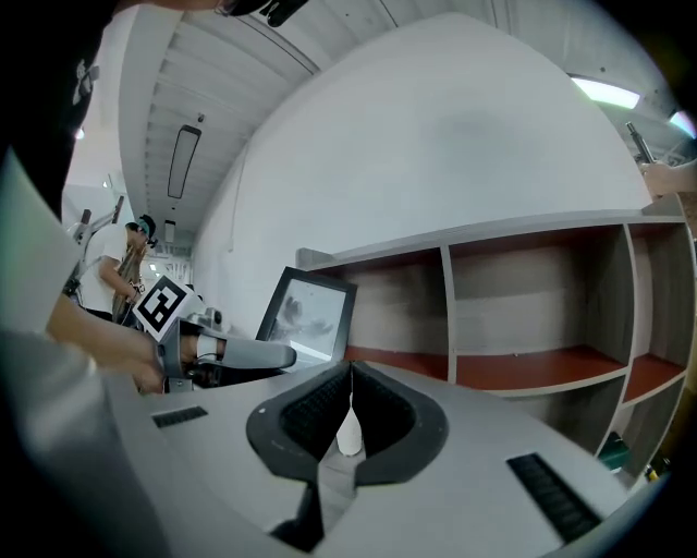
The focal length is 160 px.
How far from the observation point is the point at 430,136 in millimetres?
333

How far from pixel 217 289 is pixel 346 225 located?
147.1cm

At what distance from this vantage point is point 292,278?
229 millimetres

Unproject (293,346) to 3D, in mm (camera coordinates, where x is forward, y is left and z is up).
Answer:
(186, 69, -82)

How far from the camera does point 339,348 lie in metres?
0.188

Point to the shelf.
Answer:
(511, 370)

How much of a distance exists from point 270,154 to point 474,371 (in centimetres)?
136.5

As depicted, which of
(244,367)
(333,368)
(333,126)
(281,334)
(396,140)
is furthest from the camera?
(333,126)

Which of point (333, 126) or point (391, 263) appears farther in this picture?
point (333, 126)

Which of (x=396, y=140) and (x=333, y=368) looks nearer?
(x=333, y=368)

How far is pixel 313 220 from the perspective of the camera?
555mm

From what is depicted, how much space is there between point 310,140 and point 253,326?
3.188 feet

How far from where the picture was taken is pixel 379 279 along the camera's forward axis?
0.405 m

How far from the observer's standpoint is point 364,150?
0.450 m

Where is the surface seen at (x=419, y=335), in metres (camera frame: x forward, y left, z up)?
(0.337, -0.154, -0.126)

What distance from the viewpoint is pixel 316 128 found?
610 millimetres

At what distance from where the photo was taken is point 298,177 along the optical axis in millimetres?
633

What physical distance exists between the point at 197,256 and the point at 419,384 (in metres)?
3.689
